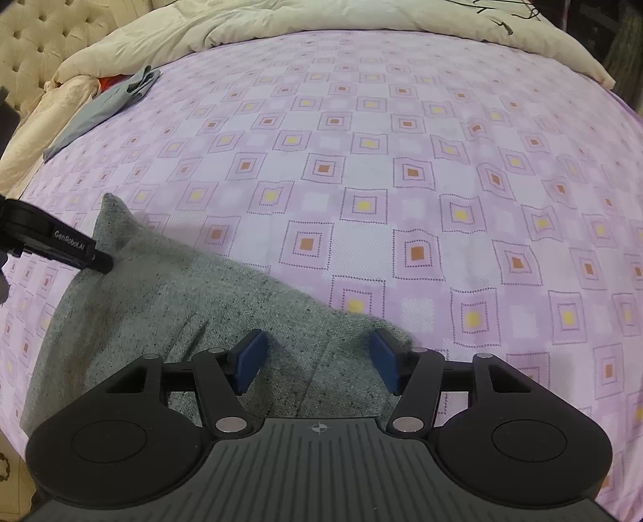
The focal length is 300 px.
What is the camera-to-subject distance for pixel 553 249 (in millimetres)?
180

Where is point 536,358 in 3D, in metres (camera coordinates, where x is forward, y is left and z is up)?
(0.137, -0.130, -0.055)

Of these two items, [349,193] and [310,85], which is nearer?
[349,193]

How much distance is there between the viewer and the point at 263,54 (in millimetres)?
479

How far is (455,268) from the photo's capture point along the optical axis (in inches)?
7.36

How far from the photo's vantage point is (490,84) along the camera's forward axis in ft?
1.08

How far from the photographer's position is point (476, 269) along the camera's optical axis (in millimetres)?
182

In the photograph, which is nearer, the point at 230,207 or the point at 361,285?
the point at 361,285

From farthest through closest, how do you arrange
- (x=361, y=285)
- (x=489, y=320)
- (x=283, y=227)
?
(x=283, y=227)
(x=361, y=285)
(x=489, y=320)

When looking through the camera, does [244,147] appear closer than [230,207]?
No

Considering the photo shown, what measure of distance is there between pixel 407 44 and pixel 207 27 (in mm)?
555

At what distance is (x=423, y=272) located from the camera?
0.626 ft

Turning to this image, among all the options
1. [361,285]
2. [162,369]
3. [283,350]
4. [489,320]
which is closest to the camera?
[162,369]

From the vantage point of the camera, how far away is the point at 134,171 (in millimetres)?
322

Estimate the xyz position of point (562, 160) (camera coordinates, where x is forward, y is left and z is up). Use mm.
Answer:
(236, -277, 120)

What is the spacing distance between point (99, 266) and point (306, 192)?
0.18m

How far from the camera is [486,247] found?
0.19m

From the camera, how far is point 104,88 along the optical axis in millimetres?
636

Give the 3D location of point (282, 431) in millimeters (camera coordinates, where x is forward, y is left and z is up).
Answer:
(55, 8, -35)

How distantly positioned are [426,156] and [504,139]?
11.0 cm

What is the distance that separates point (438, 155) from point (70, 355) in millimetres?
344

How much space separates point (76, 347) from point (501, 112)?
0.49 metres

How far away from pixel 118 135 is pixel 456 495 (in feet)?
1.93
